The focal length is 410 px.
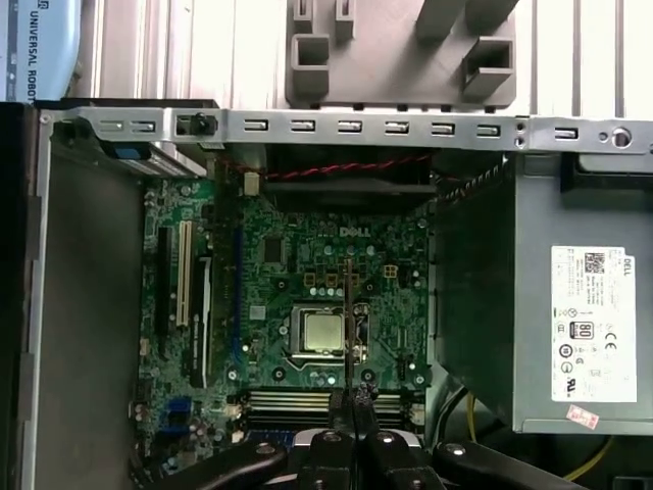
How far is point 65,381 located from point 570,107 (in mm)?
452

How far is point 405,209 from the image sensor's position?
11.07 inches

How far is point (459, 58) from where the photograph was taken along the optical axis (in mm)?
360

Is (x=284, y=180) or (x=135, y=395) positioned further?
(x=135, y=395)

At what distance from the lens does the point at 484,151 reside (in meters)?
0.196

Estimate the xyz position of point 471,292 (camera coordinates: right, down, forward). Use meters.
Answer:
(0.096, 0.027, 0.264)

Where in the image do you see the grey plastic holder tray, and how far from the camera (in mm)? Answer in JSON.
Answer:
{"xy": [399, 71], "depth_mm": 359}

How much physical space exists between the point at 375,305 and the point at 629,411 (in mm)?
184

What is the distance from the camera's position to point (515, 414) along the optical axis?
0.201 meters

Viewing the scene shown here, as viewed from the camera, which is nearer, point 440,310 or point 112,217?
point 112,217

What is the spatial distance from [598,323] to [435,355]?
0.529ft

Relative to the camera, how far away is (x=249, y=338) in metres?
0.344

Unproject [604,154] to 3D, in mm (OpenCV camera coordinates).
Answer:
(134, -46, 192)

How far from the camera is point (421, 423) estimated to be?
332mm

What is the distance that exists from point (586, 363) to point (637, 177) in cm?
9.5

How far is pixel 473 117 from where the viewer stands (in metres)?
0.191

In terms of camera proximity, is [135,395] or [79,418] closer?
[79,418]

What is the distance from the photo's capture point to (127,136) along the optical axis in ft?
0.625
